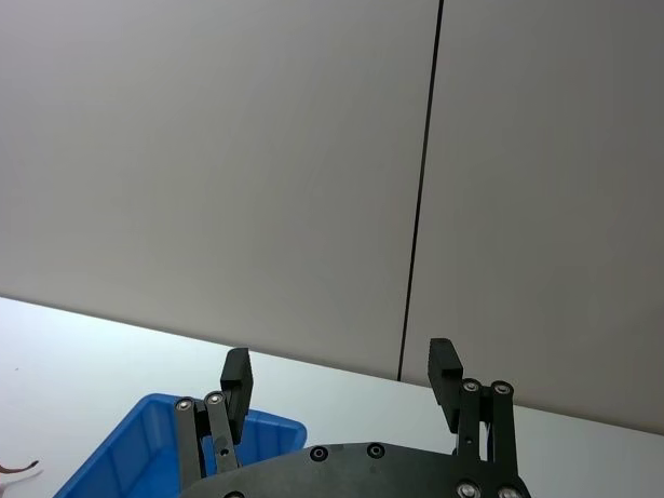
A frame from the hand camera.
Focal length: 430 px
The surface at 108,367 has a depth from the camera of 57.8 centimetres.
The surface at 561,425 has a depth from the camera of 50.7 centimetres.
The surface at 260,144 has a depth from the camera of 51.2 centimetres.
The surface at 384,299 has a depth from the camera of 54.2 centimetres.
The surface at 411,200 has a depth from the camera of 48.5 centimetres.
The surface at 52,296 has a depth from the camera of 71.8 centimetres.
